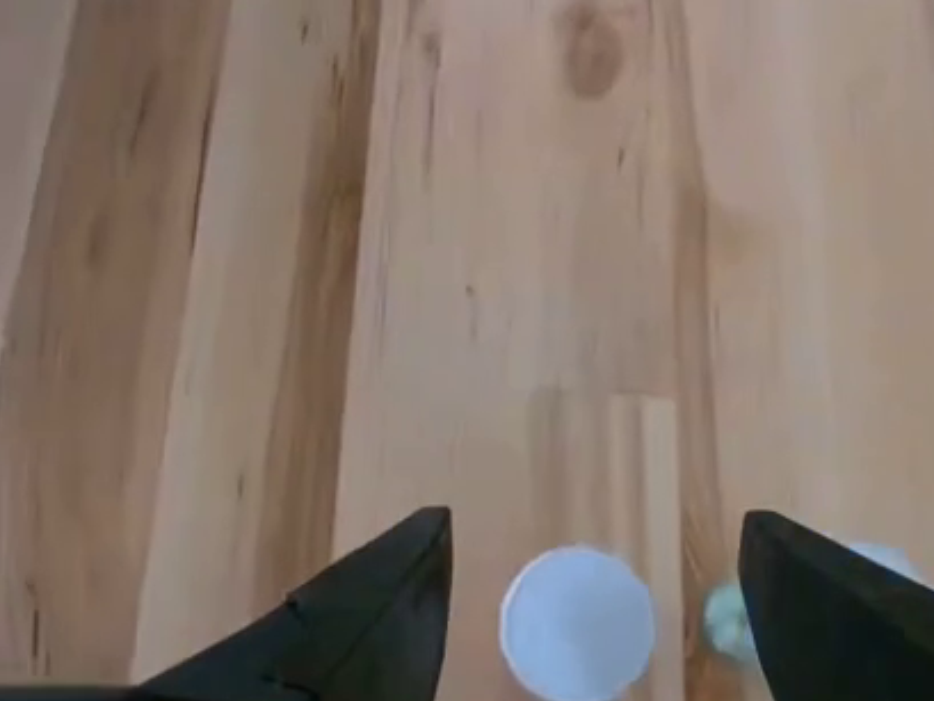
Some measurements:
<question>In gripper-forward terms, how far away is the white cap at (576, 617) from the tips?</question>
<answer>Close to 0.8 cm.</answer>
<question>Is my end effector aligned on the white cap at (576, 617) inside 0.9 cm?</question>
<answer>no</answer>
